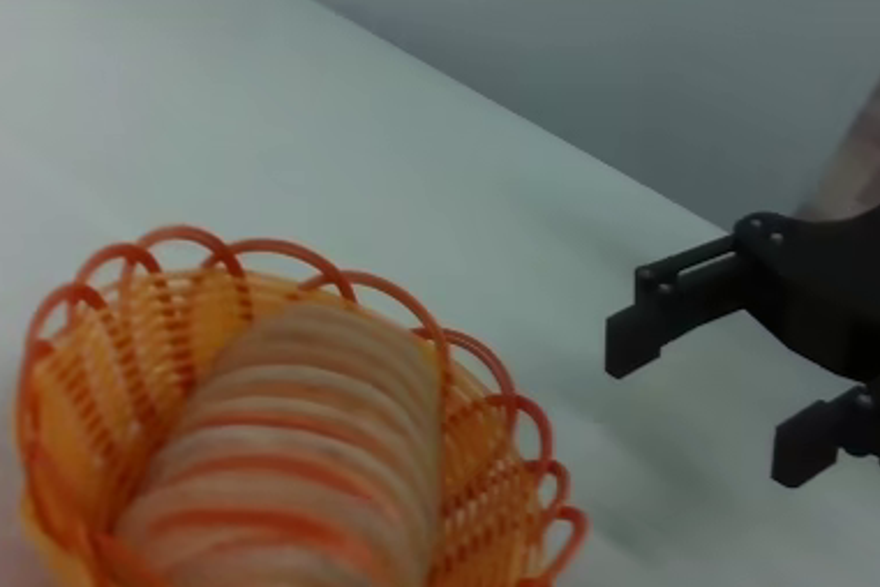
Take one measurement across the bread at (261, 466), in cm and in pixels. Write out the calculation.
Physical size: about 6.6 cm
Edges: (163, 446), (437, 503)
Apparent size = sqrt((437 - 163)^2 + (503 - 446)^2) = 280 px
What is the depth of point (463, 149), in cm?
75.3
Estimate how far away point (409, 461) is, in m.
0.330
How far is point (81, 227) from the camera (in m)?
0.481
